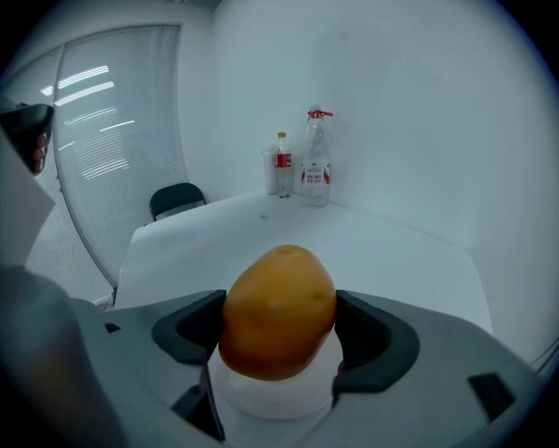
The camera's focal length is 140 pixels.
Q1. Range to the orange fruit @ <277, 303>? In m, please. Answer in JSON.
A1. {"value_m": 0.058}

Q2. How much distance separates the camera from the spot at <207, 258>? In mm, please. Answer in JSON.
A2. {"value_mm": 264}

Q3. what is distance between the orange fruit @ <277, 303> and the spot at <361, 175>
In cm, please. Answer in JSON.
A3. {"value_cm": 42.8}

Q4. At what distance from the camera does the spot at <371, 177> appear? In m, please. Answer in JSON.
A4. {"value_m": 0.339}

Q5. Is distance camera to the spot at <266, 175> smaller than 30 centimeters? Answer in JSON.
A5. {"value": false}

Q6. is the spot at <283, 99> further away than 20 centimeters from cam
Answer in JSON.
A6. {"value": true}

